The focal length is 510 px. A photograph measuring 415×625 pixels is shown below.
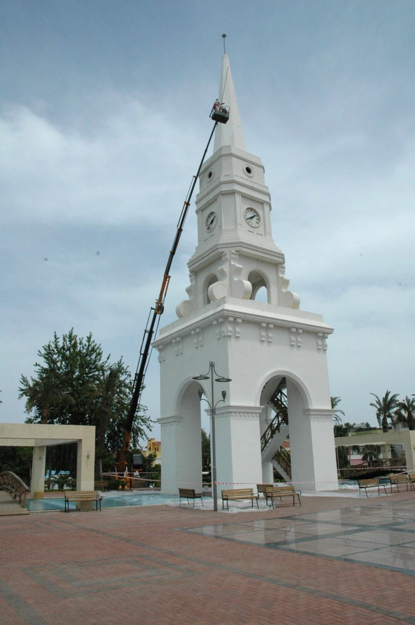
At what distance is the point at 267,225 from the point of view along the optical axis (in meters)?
28.9

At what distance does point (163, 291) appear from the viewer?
4134 centimetres

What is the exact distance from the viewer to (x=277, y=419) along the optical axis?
2933 cm

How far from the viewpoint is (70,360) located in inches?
1710

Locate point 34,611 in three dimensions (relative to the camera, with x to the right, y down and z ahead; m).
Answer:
(-2.18, 3.76, 6.42)

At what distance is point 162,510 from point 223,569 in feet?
35.9

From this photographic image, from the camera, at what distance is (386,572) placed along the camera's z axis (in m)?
7.88

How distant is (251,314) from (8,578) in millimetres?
17018

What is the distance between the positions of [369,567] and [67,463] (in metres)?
36.0

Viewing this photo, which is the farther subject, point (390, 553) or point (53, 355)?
point (53, 355)

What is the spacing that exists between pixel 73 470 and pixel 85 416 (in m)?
4.76

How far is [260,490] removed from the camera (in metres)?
19.5

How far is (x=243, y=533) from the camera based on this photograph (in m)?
12.3

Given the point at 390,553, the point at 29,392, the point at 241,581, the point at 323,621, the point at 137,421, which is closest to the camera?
the point at 323,621

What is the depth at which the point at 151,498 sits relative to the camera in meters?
24.6

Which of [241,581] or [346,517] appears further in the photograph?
[346,517]

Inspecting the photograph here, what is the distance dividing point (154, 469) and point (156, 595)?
4714cm

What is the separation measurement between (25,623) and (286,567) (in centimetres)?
426

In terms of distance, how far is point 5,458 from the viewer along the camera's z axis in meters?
56.0

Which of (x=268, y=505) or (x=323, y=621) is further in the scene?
(x=268, y=505)

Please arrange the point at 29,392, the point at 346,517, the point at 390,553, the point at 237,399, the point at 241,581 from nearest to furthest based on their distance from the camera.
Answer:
1. the point at 241,581
2. the point at 390,553
3. the point at 346,517
4. the point at 237,399
5. the point at 29,392

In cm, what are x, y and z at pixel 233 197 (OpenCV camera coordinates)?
(142, -636, 2814)

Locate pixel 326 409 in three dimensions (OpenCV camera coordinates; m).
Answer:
(6.02, 4.89, 25.75)
